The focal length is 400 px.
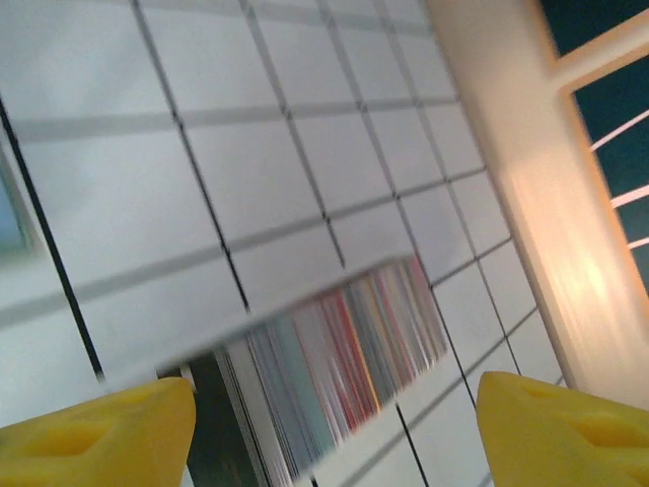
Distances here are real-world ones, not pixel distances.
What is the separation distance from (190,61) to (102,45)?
0.197ft

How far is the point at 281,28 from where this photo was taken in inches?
14.61

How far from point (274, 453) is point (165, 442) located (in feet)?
0.505

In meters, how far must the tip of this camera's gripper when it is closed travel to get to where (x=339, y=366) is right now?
0.166

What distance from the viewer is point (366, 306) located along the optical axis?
0.279 meters

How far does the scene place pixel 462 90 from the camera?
551 millimetres

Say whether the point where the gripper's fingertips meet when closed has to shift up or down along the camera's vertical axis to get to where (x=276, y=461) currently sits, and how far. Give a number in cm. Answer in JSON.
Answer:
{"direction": "down", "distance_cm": 8.0}

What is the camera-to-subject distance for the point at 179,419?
8.6cm

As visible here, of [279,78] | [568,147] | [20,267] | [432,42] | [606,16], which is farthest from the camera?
[432,42]

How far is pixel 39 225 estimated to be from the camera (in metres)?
0.223

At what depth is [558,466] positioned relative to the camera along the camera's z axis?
0.060m

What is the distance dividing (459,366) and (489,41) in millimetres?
421

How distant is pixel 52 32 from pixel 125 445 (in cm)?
28.7

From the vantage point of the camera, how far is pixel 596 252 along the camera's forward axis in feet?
1.658

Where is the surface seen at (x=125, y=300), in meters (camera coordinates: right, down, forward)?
(-0.120, 0.032, 0.241)

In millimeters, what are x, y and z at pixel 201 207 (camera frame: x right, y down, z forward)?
(-87, -29, 284)

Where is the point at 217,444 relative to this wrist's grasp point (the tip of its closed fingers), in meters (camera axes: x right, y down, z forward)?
(-0.061, 0.075, 0.127)

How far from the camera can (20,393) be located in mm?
202

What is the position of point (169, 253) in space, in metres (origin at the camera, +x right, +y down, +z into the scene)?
(-0.102, 0.004, 0.263)

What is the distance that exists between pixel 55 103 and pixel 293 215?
0.176 m

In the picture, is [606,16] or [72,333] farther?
[606,16]

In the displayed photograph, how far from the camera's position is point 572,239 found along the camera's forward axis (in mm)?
523

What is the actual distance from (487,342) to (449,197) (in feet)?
0.562

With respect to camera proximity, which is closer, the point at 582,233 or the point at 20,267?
the point at 20,267

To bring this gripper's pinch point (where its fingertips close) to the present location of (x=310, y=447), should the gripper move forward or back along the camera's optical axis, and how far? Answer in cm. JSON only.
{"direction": "forward", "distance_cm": 13.6}

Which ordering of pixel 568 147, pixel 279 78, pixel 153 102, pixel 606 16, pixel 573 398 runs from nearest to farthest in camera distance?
pixel 573 398
pixel 153 102
pixel 279 78
pixel 606 16
pixel 568 147
